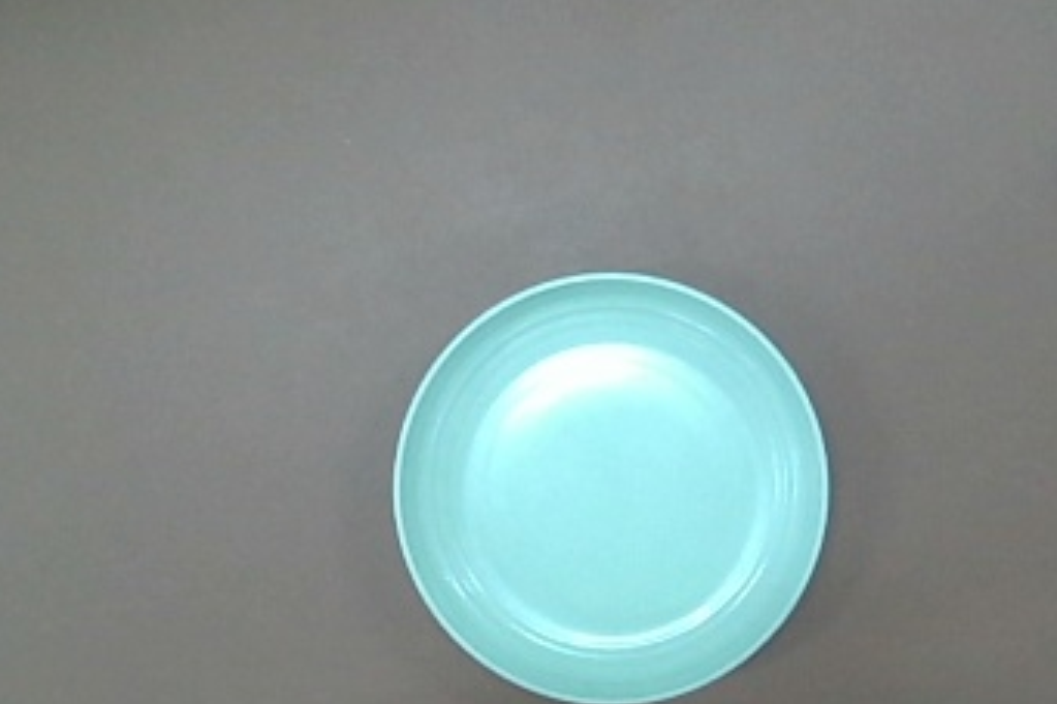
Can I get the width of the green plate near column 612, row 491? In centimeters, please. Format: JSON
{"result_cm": 19.8}
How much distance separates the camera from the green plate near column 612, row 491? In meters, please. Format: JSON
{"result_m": 0.564}
